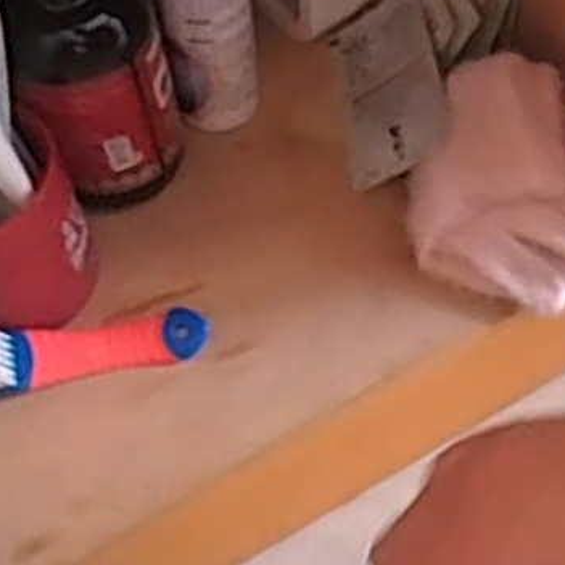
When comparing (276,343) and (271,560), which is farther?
(271,560)

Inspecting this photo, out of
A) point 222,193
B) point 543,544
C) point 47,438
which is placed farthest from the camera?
point 222,193

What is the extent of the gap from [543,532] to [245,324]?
0.831ft

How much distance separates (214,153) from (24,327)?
142mm

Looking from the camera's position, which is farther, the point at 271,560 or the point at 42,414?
the point at 271,560

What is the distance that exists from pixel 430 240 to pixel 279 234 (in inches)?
3.08

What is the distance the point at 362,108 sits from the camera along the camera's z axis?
648mm

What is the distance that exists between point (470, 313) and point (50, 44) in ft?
0.770

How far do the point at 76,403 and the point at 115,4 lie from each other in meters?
0.188

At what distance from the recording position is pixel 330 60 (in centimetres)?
68.6

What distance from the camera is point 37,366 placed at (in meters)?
0.583

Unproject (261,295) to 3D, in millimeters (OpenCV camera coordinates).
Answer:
(-10, 6, 601)

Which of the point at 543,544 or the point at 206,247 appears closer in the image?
the point at 543,544

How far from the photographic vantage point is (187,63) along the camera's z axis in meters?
0.617

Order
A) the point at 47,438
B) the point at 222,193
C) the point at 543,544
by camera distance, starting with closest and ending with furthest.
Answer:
the point at 543,544, the point at 47,438, the point at 222,193

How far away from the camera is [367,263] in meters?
0.602

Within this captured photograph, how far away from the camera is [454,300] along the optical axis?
59.2 cm

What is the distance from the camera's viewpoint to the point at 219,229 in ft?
2.038

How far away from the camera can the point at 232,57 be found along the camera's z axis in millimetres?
617

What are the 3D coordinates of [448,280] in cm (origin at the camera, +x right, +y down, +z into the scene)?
(8.4, -0.1, 59.6)

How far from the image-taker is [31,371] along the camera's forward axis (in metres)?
0.581

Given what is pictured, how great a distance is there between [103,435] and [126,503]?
3.6cm

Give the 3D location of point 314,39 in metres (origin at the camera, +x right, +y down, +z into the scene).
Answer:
(0.019, -0.142, 0.691)
